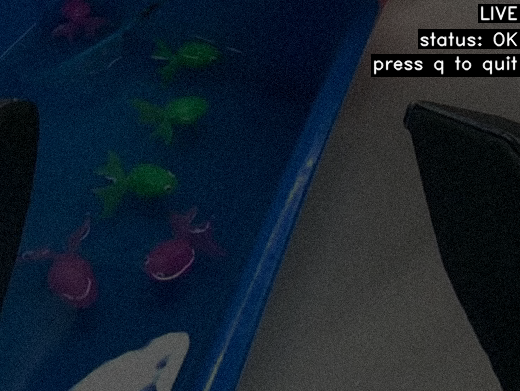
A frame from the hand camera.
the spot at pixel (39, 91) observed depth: 27.0 cm
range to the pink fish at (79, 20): 29.6 cm
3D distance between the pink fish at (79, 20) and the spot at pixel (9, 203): 24.8 cm
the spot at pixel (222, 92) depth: 28.9 cm
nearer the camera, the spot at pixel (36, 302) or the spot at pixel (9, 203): the spot at pixel (9, 203)
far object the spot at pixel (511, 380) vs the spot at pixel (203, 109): the spot at pixel (203, 109)
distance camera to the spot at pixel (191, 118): 26.5 cm
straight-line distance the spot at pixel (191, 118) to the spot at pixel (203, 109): 1.1 cm
